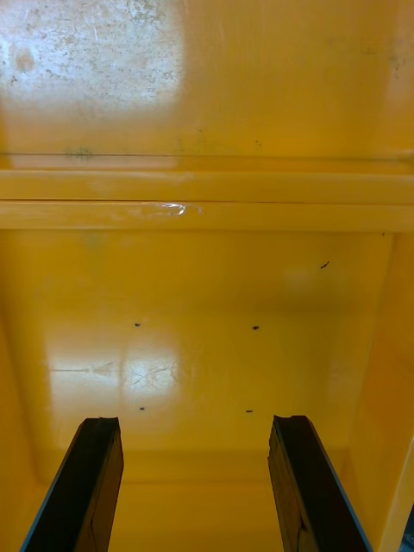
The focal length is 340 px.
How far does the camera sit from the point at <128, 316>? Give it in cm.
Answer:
roughly 26.7 cm
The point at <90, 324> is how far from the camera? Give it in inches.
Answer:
roughly 10.6 in
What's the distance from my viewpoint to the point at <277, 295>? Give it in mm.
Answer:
roughly 263 mm
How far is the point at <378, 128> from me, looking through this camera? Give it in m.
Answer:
roughly 0.222 m
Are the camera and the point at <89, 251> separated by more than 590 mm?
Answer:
no
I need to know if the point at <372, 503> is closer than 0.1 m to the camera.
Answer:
no
